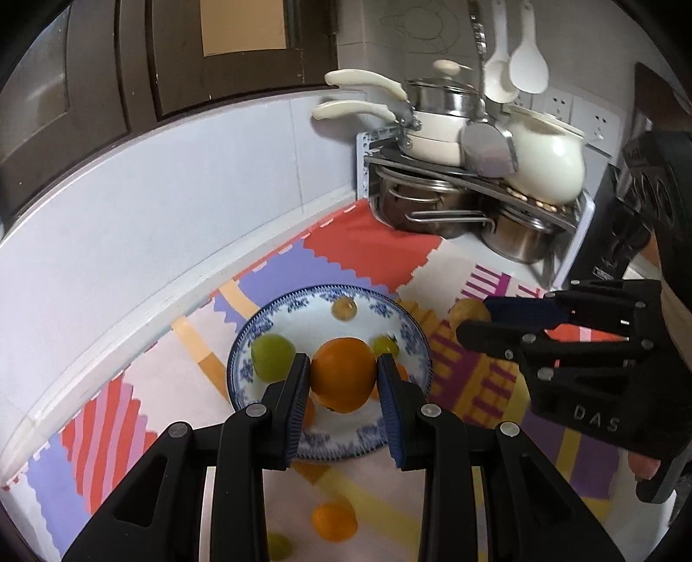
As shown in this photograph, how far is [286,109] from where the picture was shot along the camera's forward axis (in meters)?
0.311

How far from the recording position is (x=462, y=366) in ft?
0.877

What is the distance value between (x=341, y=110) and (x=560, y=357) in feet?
1.310

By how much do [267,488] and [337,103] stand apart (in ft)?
1.570

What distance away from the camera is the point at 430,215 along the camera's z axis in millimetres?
377

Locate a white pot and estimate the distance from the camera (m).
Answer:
[546,161], 0.237 m

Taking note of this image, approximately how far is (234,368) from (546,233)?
0.501 metres

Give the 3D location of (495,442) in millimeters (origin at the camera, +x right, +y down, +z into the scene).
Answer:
(46, 45, 61)

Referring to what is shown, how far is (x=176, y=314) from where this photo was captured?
31.1 centimetres

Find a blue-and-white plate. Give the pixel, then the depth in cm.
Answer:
(323,445), 20.7 cm

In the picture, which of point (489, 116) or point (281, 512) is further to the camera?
point (489, 116)

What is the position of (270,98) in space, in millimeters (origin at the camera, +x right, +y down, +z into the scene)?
(-109, -292, 308)

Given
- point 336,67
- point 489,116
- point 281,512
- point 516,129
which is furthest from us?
point 336,67

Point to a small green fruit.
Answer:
(277,547)

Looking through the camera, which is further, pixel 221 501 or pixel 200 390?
pixel 200 390

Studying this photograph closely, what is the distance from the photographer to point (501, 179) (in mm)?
334

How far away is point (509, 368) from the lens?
25.8cm

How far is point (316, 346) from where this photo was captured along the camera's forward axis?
0.295 meters

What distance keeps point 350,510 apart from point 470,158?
17.96 inches

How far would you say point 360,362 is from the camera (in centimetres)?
11.0
